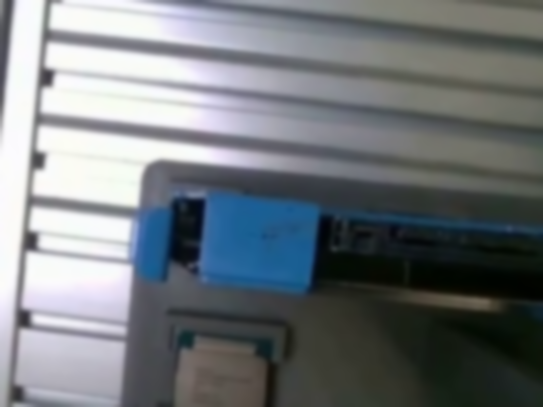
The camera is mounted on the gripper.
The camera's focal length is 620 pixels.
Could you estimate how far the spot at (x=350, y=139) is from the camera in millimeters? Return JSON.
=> {"value_mm": 299}
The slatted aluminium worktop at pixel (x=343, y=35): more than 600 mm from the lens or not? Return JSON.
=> {"value": false}
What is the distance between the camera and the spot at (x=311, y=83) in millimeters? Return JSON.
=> {"value_mm": 297}
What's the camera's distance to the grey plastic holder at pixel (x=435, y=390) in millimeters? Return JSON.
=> {"value_mm": 296}
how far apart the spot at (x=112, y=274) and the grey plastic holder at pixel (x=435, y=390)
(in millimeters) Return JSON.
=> {"value_mm": 162}
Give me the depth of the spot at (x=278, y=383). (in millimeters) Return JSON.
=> {"value_mm": 292}
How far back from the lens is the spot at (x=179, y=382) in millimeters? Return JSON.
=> {"value_mm": 273}
